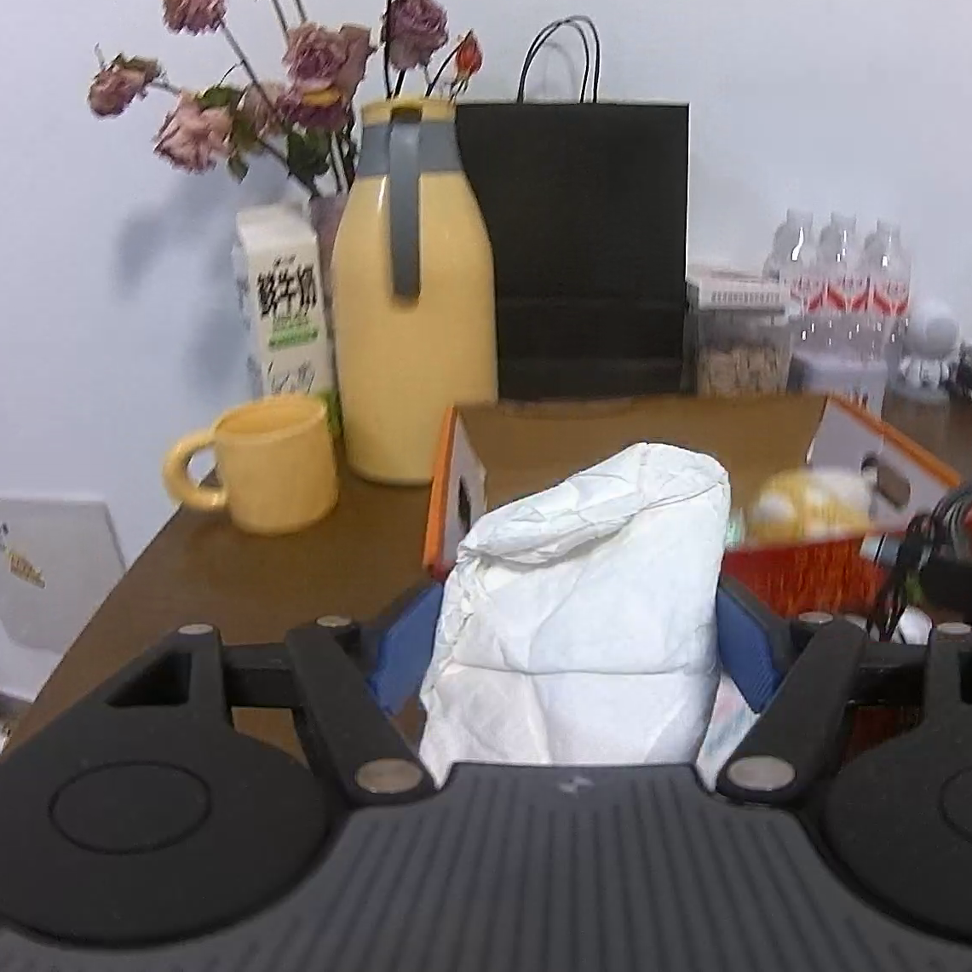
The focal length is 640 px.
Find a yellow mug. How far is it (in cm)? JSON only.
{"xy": [275, 454], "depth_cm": 42.0}
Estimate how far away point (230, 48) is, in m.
0.58
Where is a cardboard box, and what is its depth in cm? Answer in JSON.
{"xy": [503, 451], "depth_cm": 51.1}
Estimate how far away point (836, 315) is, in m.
0.71
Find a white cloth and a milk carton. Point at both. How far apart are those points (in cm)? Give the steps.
White cloth: at (573, 639), depth ≈ 12.6 cm
Milk carton: at (275, 255), depth ≈ 52.1 cm
Gap in the image plane ≈ 34.3 cm
Depth gap = 52.1 - 12.6 = 39.5 cm
Total distance = √(gap in the image plane² + depth gap²) = √(34.3² + 39.5²) = 52.3 cm
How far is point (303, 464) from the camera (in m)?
0.44
